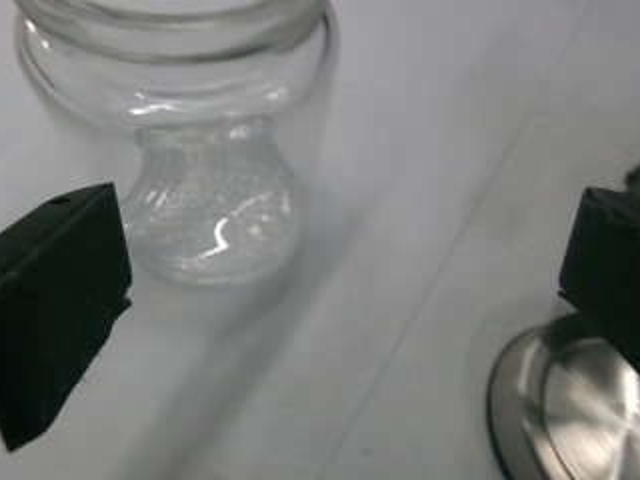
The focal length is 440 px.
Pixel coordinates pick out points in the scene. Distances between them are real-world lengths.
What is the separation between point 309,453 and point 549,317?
0.338 feet

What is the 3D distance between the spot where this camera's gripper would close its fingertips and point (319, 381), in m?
0.063

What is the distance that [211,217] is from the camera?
170mm

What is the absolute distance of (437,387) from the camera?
148 mm

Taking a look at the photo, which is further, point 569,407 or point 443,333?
point 443,333

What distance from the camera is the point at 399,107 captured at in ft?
0.700

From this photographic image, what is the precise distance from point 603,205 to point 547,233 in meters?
0.128

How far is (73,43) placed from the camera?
208 millimetres

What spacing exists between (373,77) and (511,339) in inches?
5.60

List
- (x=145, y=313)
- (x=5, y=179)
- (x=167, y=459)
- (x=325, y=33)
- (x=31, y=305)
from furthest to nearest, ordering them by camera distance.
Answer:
(x=325, y=33)
(x=5, y=179)
(x=145, y=313)
(x=167, y=459)
(x=31, y=305)

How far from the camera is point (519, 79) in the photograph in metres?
0.236

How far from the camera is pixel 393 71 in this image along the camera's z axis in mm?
227

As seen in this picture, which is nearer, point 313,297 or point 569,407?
point 569,407

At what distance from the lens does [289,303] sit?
156 mm

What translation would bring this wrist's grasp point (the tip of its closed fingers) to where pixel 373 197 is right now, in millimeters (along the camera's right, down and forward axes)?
(18, -14, 77)

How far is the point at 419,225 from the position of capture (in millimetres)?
180

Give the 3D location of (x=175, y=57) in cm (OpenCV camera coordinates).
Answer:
(-7.1, -8.9, 21.1)

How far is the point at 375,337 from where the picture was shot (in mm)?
154

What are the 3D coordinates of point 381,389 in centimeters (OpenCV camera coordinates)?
(2.0, 5.0, 14.5)

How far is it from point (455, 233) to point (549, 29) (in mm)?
175

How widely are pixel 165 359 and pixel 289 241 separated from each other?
61 mm

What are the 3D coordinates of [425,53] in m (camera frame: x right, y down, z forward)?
(0.057, -0.102, 0.237)

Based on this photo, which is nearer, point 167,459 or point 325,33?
point 167,459

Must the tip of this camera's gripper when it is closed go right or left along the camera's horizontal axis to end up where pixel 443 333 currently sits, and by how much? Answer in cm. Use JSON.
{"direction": "right", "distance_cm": 4.0}

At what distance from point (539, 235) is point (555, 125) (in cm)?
7.2

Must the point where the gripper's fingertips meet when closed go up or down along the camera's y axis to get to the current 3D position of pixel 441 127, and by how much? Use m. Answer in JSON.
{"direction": "up", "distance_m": 0.050}

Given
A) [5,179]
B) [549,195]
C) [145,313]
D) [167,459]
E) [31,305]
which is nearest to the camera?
[31,305]
